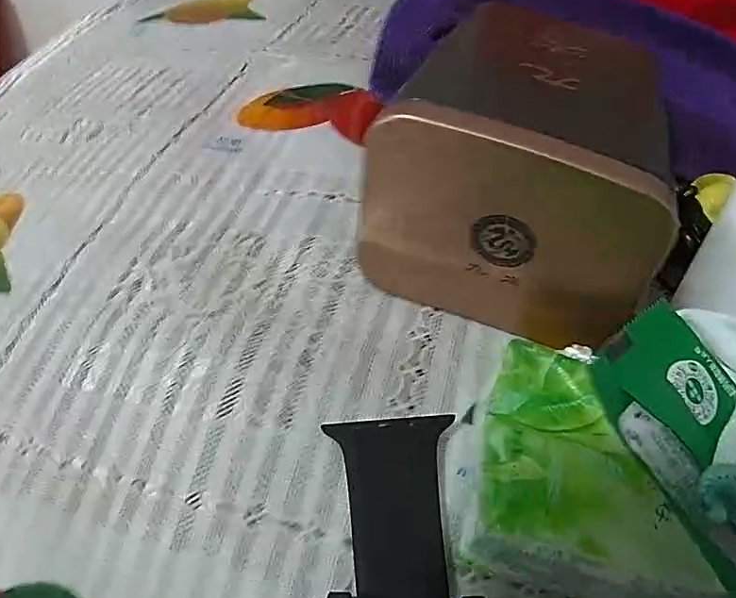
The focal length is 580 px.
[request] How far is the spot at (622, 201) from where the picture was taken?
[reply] 13.0 cm
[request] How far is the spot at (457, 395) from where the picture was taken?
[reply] 15.6 cm
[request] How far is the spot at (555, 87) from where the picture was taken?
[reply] 15.7 cm
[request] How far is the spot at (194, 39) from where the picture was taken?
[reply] 32.1 cm
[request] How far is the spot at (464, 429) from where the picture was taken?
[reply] 14.7 cm
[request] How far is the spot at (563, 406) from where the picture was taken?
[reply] 12.4 cm
